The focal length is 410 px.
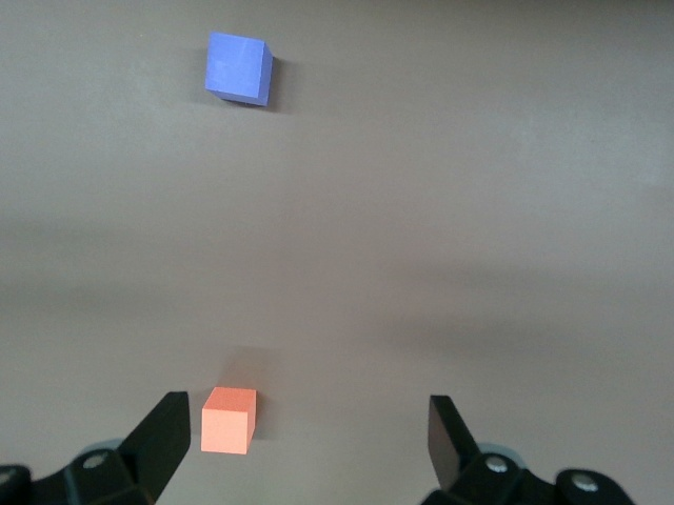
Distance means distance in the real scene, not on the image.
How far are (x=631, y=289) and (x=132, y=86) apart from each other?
2.360 feet

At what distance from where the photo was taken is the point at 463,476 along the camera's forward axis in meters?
0.10

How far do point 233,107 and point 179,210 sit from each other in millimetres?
150

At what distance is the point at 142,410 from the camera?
23.37 inches

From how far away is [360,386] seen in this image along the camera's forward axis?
59.2cm

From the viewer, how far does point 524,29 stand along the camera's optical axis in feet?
1.63

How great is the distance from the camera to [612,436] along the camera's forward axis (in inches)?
24.24

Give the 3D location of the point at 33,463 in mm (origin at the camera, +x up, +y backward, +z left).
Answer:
(-315, -607, 460)

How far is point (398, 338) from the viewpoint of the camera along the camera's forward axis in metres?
0.58

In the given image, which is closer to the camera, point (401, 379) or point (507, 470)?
point (507, 470)

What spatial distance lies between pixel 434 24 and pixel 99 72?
415 mm

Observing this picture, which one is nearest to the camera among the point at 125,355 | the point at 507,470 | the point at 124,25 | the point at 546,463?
the point at 507,470

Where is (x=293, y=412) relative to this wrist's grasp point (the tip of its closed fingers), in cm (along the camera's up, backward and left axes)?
(-17.4, -43.5, 5.8)

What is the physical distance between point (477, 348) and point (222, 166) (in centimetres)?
43.2

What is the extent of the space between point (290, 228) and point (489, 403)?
38.9 centimetres

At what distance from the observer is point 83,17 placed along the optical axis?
484mm

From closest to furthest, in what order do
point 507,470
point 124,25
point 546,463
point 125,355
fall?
point 507,470 → point 124,25 → point 125,355 → point 546,463

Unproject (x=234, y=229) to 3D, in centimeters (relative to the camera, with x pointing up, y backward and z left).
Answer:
(3.2, -54.1, 14.0)

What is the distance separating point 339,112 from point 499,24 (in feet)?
0.73

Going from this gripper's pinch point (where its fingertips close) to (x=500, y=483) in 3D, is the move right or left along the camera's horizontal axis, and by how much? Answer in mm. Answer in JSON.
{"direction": "right", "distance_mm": 49}

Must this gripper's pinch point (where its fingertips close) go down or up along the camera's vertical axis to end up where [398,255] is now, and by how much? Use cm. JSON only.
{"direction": "up", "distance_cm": 5.8}

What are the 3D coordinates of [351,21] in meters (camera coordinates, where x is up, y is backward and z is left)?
(0.283, -0.491, -0.014)

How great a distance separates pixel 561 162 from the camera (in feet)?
1.74

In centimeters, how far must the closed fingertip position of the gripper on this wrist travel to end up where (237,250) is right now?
40.8

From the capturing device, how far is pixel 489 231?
548mm

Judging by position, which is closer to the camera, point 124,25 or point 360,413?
point 124,25

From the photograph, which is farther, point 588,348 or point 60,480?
point 588,348
